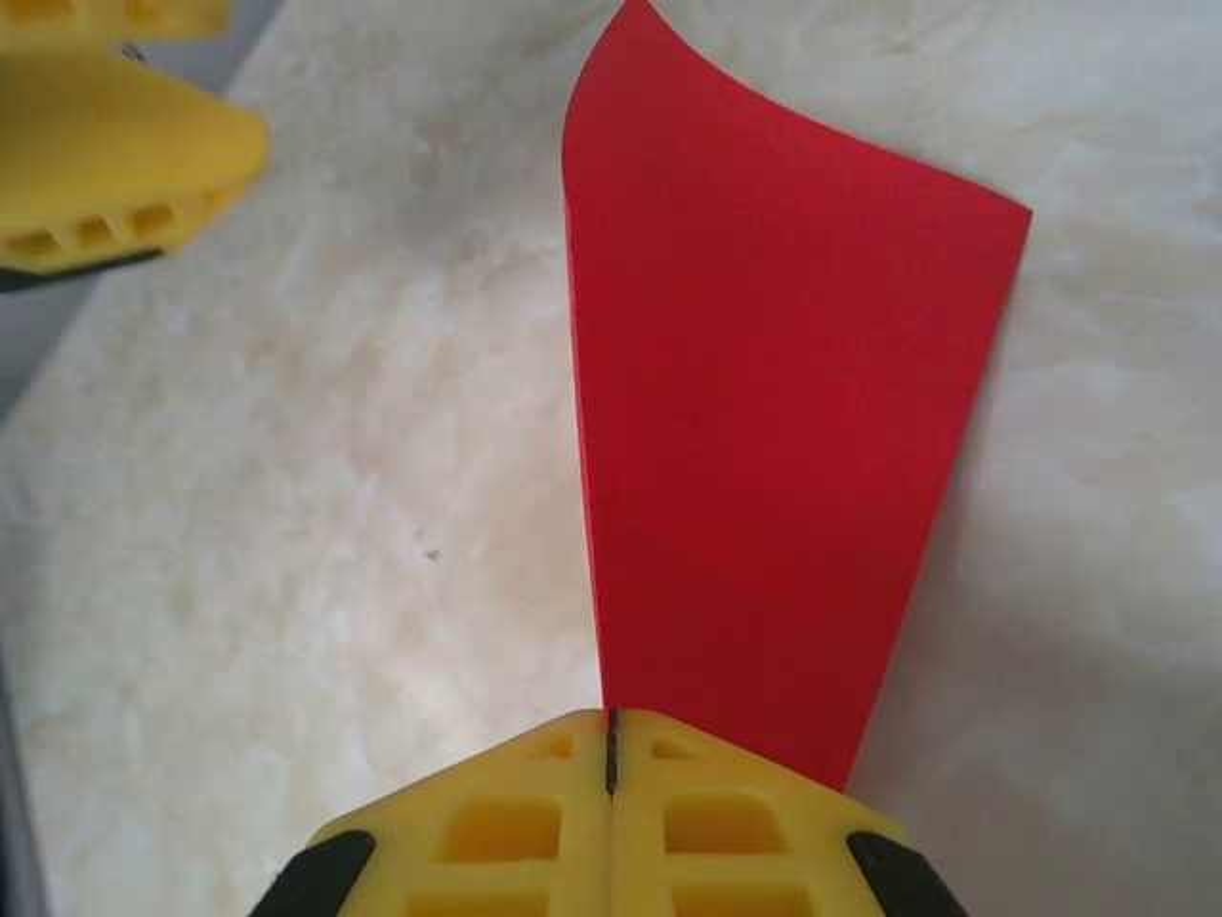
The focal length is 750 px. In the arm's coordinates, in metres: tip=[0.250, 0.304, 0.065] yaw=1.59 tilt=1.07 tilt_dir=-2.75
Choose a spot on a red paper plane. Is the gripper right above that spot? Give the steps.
Red paper plane: pixel (764, 440)
Spot straight below the gripper: (788, 787)
Offset right in the image ≈ 0.010 m (measured in the arm's xy plane; from this camera angle, the point appears left of the landing spot)
Offset up in the image ≈ 0.061 m
Image right, in the arm's axes = (cos(yaw), sin(yaw)) = (cos(1.59), sin(1.59)) = (-0.019, 1.000)
Image up, in the arm's axes = (-sin(yaw), cos(yaw)) = (-1.000, -0.019)
Move = offset right · image right + offset up · image up = 0.010 · (-0.019, 1.000) + 0.061 · (-1.000, -0.019) = (-0.061, 0.009) m
New position = tip + move = (0.250, 0.304) + (-0.061, 0.009) = (0.189, 0.313) m
Length of the move = √((-0.061)² + 0.009²) = 0.062 m
Lined up (within 0.02 m)? 0.062 ≥ 0.02, so no
